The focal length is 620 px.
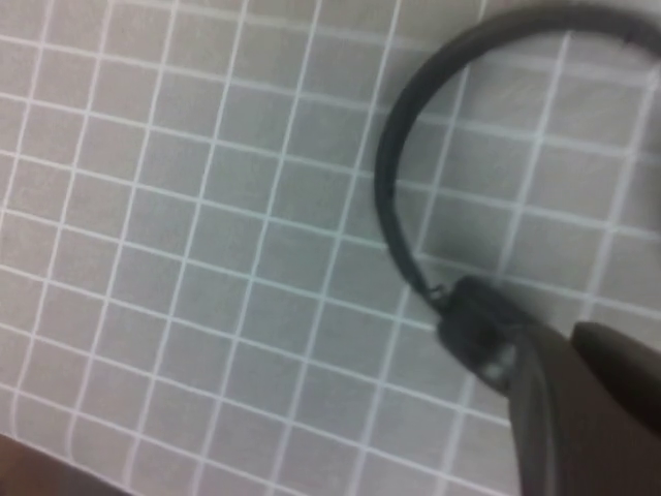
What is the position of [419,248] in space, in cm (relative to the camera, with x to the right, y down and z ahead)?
(5.5, -0.4, 35.1)

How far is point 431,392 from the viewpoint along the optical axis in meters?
0.346

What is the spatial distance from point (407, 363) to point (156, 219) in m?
0.181

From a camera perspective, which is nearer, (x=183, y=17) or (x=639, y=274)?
(x=639, y=274)

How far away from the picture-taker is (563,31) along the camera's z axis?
1.087 ft

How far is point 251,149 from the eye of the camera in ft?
1.252

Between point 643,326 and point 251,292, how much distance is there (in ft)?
0.701

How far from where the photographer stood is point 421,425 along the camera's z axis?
13.66 inches

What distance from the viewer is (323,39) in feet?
1.214

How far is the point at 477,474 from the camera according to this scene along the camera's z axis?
0.337 m

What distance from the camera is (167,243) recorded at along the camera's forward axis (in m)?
0.395

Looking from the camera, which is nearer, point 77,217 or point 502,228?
point 502,228

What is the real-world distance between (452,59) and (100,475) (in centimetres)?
33.1

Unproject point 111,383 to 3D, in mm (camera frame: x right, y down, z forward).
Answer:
(-135, 82, 401)

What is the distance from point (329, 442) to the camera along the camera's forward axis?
1.183ft

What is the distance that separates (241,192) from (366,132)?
0.277 feet

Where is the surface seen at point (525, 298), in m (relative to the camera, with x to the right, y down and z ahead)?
(0.108, 0.023, 0.334)

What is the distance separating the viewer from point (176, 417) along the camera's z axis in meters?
0.388

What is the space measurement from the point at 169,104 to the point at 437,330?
0.218 meters

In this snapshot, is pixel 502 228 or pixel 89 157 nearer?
pixel 502 228

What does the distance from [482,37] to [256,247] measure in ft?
0.572
